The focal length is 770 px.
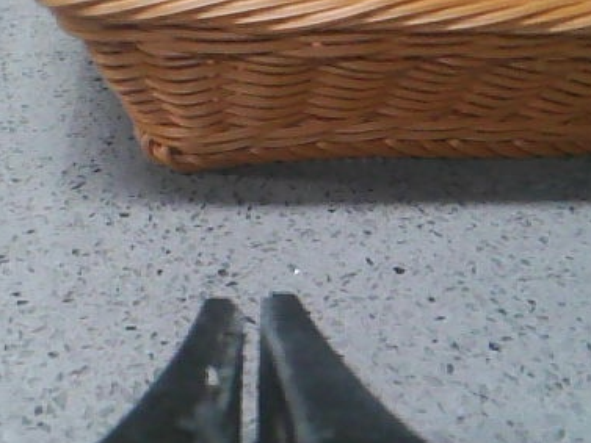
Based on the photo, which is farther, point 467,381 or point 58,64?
point 58,64

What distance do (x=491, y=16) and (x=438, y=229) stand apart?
2.55 inches

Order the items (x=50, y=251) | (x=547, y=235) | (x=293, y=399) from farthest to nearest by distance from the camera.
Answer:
(x=547, y=235)
(x=50, y=251)
(x=293, y=399)

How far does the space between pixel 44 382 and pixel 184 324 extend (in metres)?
0.033

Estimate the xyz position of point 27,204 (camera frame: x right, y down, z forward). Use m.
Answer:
(-0.073, -0.005, 0.206)

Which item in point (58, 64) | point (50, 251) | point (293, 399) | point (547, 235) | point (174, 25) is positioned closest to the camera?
point (293, 399)

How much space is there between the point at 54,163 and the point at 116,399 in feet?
0.284

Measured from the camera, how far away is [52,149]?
22.6 centimetres

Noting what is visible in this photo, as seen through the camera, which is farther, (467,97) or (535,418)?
(467,97)

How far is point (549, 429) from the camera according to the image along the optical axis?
0.552 feet

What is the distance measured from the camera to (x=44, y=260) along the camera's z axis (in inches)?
7.49

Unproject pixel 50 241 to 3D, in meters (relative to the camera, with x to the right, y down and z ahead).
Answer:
(-0.063, 0.005, 0.195)

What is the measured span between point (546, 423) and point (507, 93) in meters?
0.085

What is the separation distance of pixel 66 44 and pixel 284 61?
127mm

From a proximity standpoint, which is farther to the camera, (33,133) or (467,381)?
(33,133)

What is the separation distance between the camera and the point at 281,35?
0.566 feet

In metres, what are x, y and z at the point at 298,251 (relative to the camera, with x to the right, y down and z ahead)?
(0.001, 0.008, 0.202)

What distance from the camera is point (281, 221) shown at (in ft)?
0.692

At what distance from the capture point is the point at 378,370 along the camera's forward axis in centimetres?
17.5

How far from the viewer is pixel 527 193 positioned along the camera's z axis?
0.232 metres

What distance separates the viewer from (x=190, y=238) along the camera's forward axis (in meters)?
0.202

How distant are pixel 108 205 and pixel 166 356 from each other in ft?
0.181

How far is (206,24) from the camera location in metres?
0.164
